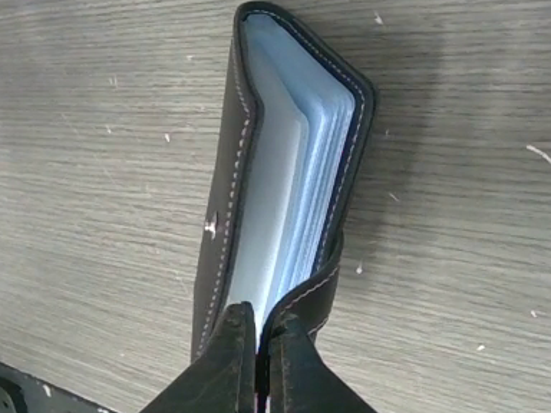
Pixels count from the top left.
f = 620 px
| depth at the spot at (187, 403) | 9 cm |
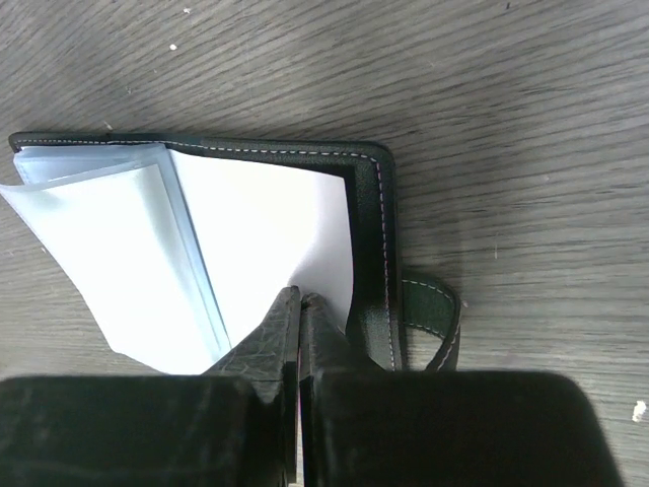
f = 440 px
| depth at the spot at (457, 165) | 11 cm |
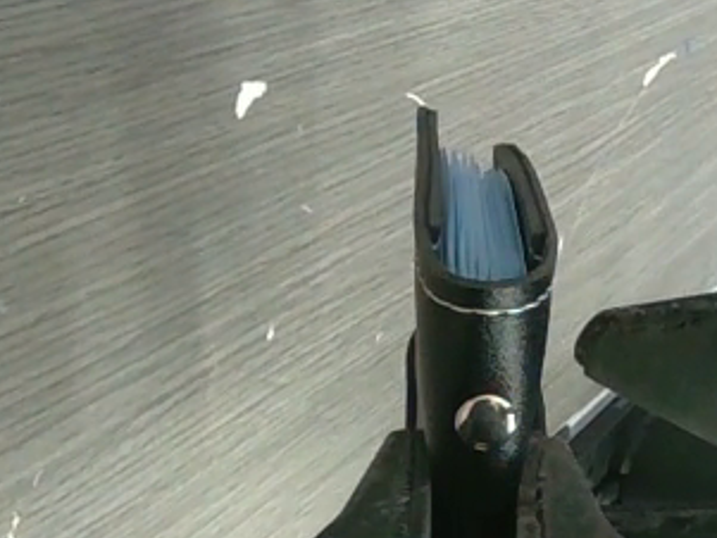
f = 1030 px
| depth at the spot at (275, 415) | 28 cm |
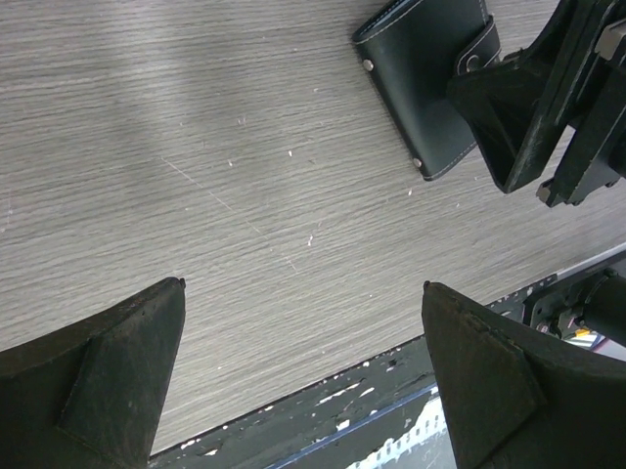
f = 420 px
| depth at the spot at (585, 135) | 16 cm |
